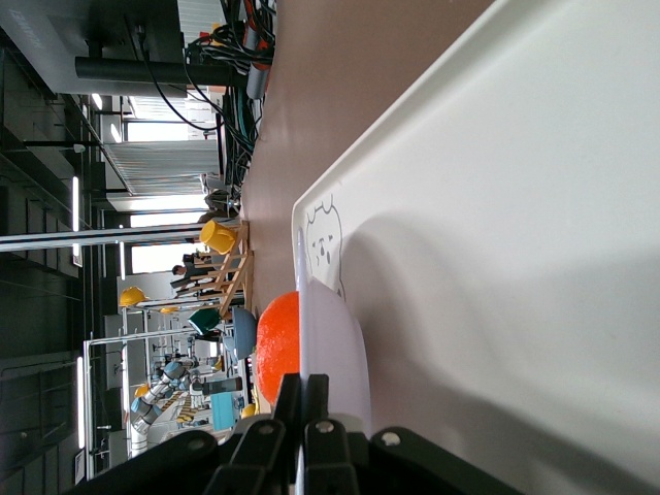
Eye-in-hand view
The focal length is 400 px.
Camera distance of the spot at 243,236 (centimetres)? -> 106.5 centimetres
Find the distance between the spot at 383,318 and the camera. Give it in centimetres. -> 23.8 centimetres
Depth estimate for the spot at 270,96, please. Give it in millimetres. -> 599 millimetres
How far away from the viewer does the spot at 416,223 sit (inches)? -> 7.6 inches
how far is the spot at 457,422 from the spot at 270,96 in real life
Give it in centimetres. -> 54.6 centimetres
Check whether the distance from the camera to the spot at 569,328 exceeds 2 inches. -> yes
